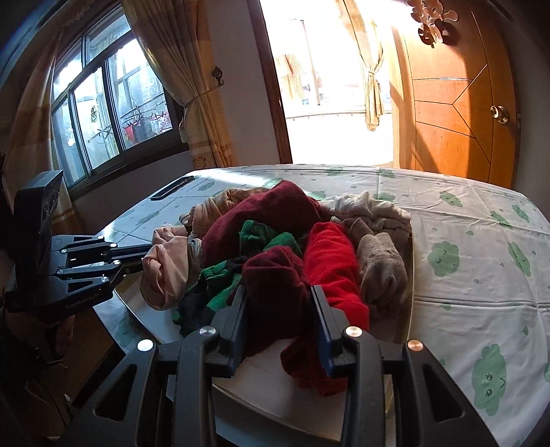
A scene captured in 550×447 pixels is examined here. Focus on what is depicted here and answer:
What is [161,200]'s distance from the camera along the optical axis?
0.556m

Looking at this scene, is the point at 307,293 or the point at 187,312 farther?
the point at 187,312

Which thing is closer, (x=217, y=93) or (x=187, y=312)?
(x=187, y=312)

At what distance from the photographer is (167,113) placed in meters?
1.064

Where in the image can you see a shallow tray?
(408,275)

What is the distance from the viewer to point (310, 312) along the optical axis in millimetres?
102

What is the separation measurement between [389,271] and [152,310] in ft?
0.820

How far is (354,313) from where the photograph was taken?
10.7cm

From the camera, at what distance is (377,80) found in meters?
1.935

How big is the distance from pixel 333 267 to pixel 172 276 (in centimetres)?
14.2

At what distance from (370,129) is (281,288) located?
2868 mm

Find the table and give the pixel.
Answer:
(481,240)

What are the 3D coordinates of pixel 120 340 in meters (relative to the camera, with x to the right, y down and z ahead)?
(-0.178, 0.117, 0.169)

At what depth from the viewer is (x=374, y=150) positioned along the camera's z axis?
8.020ft

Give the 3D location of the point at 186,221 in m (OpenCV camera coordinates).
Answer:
(-0.136, -0.023, 0.297)

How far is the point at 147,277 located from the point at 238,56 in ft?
3.959

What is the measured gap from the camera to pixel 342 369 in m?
0.061

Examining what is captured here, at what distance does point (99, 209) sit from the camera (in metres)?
1.317

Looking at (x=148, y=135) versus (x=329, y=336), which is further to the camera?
(x=148, y=135)
